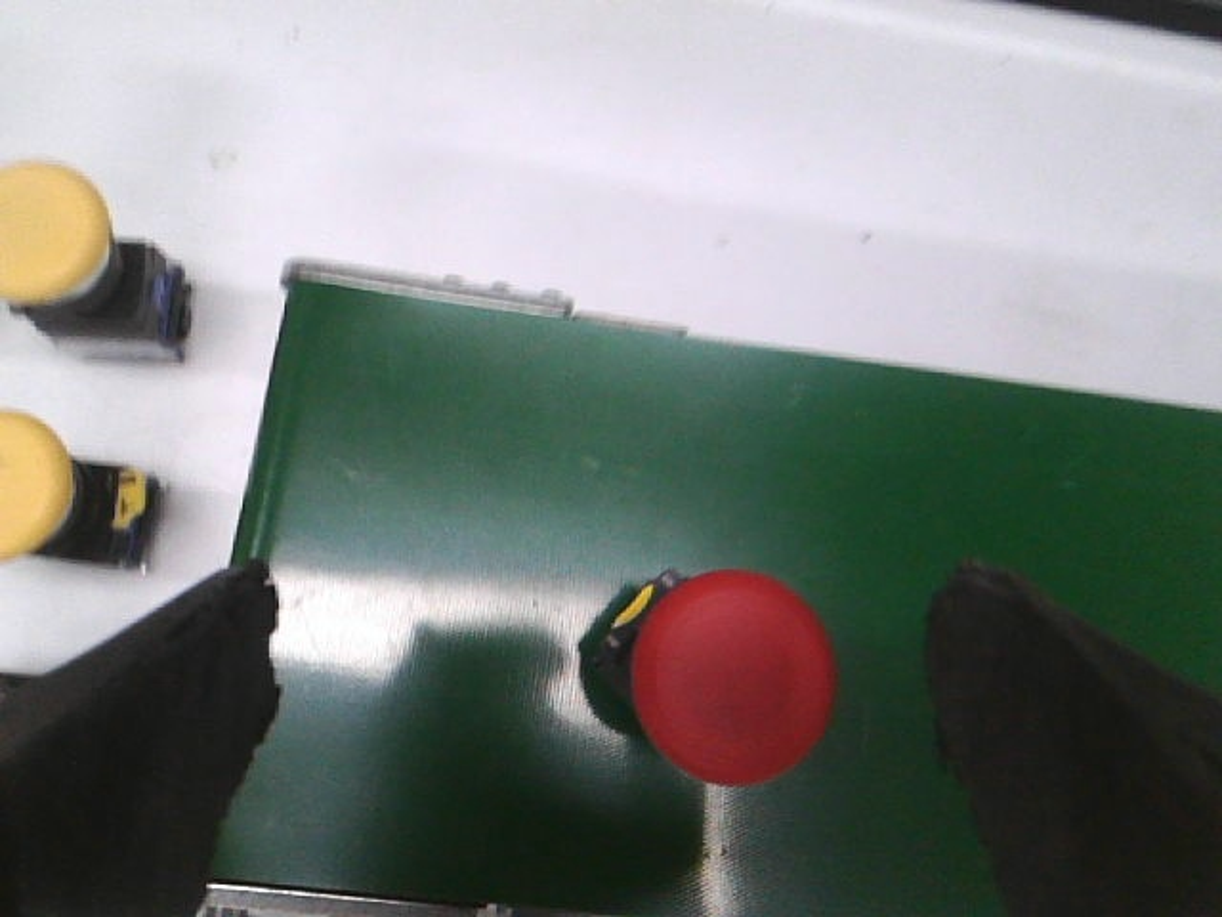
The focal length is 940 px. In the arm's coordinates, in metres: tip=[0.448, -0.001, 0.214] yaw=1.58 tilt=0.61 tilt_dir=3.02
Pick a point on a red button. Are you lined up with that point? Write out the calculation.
Red button: pixel (732, 654)
Where the gripper would land if it went straight down: (546, 671)
Gap right in the image: about 0.031 m
Gap up in the image: about 0.005 m
Image right, in the arm's axes = (cos(yaw), sin(yaw)) = (cos(1.58), sin(1.58)) = (-0.009, 1.000)
Image up, in the arm's axes = (-sin(yaw), cos(yaw)) = (-1.000, -0.009)
Move = gap right * image right + gap up * image up = 0.031 * (-0.009, 1.000) + 0.005 * (-1.000, -0.009) = (-0.005, 0.031) m
Target = tip + move = (0.448, -0.001) + (-0.005, 0.031) = (0.443, 0.030) m
Distance to move = sqrt((-0.005)^2 + 0.031^2) = 0.031 m
Lined up (within 0.02 m)? 0.031 >= 0.02, so no
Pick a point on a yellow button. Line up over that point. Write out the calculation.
Yellow button: pixel (52, 214)
Where the gripper would land if it went straight down: (546, 671)
Gap right in the image: about -0.135 m
Gap up in the image: about 0.112 m
Image right, in the arm's axes = (cos(yaw), sin(yaw)) = (cos(1.58), sin(1.58)) = (-0.009, 1.000)
Image up, in the arm's axes = (-sin(yaw), cos(yaw)) = (-1.000, -0.009)
Move = gap right * image right + gap up * image up = -0.135 * (-0.009, 1.000) + 0.112 * (-1.000, -0.009) = (-0.111, -0.136) m
Target = tip + move = (0.448, -0.001) + (-0.111, -0.136) = (0.337, -0.137) m
Distance to move = sqrt((-0.111)^2 + (-0.136)^2) = 0.176 m
Lined up already (within 0.02 m)? 0.176 >= 0.02, so no
